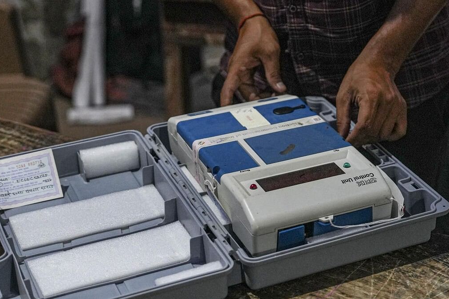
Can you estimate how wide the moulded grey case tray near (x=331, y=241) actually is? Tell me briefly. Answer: The moulded grey case tray near (x=331, y=241): about 33 centimeters.
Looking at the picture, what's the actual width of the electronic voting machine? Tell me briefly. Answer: About 23 centimeters.
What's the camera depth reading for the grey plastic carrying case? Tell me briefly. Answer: 136 centimeters, roughly.
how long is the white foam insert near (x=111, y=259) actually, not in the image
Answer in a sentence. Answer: My estimate is 22 centimeters.
